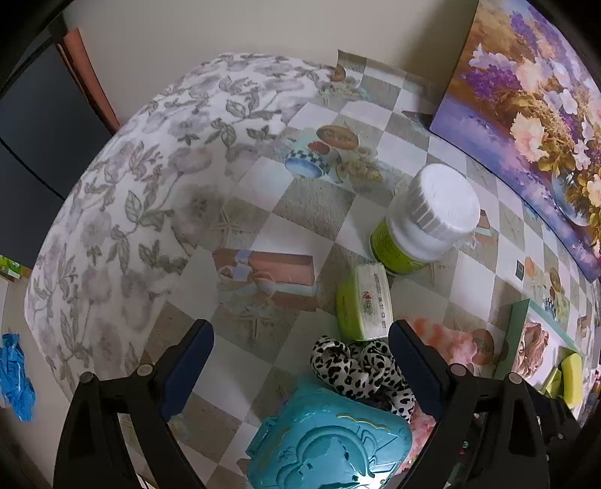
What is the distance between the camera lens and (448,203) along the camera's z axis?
0.368 feet

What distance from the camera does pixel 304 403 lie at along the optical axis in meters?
0.099

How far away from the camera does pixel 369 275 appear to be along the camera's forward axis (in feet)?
0.457

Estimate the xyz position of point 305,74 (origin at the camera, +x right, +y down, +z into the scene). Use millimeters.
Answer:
(11, -321, 308)

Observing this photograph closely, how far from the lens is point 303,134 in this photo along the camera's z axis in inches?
10.05

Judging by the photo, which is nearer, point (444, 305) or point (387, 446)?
point (387, 446)

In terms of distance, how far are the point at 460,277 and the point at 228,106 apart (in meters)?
0.377

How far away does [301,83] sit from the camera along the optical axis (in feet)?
0.973

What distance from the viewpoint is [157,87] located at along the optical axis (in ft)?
1.704

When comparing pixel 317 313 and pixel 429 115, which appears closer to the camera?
pixel 317 313

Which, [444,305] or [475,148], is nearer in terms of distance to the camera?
[444,305]

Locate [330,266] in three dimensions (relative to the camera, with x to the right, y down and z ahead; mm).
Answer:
(28, 7, 205)

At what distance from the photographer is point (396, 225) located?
0.480 ft

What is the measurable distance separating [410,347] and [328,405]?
0.049m

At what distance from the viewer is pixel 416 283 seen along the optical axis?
20.1cm

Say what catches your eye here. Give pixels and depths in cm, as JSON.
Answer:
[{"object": "green tissue pack", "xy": [364, 301], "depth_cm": 13.3}, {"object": "leopard-print scrunchie", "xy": [360, 369], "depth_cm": 12.1}, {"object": "white-capped jar", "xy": [424, 217], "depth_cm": 11.8}, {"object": "turquoise case", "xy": [327, 447], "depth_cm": 8.5}]

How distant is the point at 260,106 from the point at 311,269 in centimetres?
24.6

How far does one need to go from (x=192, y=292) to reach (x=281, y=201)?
12.3cm
